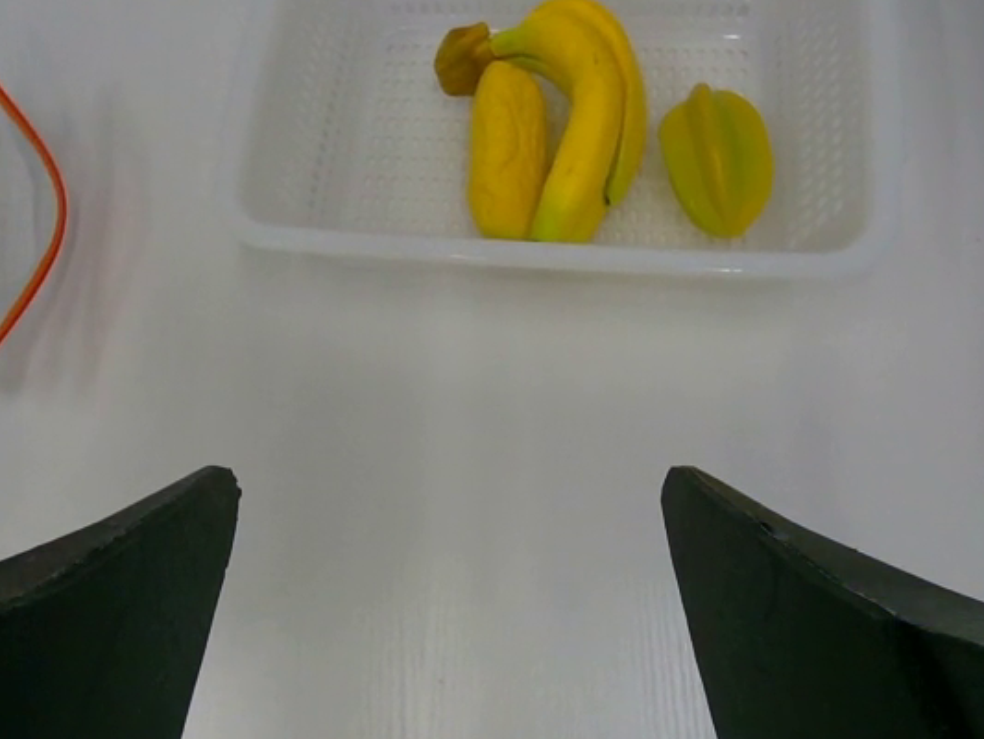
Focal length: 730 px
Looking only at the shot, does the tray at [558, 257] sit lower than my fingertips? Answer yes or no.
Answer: No.
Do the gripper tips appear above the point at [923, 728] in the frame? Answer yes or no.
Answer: Yes.
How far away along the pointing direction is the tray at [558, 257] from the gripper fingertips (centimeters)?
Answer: 18.9 cm.
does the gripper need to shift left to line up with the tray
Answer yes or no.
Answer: No.
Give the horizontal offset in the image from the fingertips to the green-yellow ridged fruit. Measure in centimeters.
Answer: Right 14.8 cm.
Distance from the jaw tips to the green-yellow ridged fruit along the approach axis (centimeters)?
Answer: 27.9 cm.
